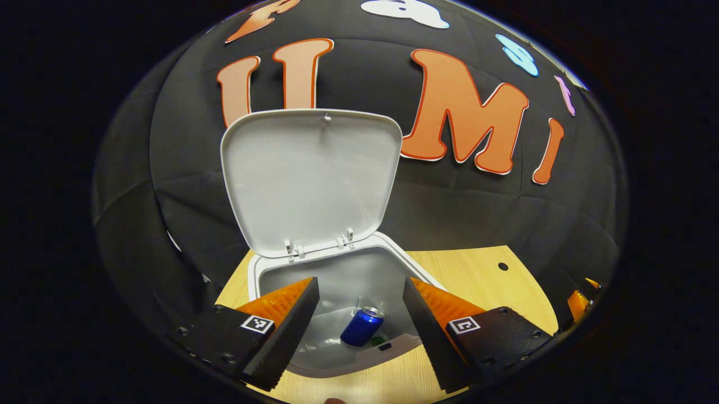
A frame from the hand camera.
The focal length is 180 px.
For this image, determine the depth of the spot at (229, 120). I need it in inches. around 12.1 inches
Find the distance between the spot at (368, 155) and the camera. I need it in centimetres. around 20.9 centimetres
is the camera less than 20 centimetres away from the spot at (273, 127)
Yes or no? yes
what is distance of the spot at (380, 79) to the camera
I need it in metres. around 0.273 metres
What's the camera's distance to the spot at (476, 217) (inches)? around 20.6 inches
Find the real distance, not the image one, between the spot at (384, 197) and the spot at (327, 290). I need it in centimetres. around 25.1 centimetres
